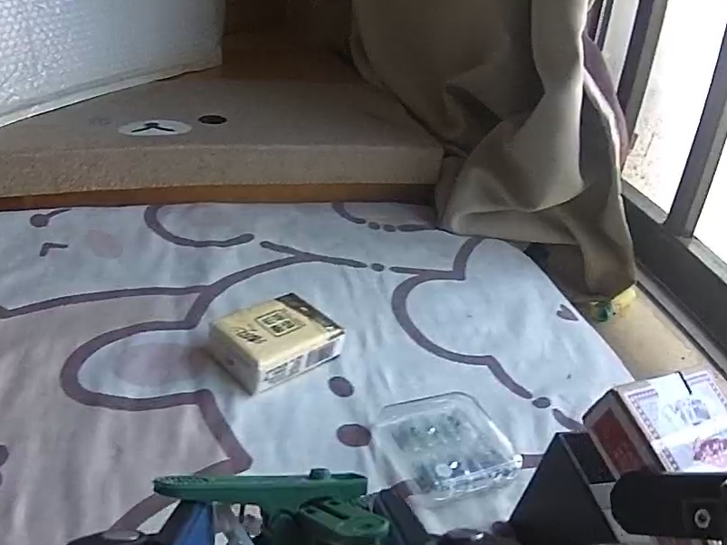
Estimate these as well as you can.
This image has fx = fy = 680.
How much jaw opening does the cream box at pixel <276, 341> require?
8 centimetres
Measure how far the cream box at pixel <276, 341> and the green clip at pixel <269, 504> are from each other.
29 centimetres
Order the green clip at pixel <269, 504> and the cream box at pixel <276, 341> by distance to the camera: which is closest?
The green clip
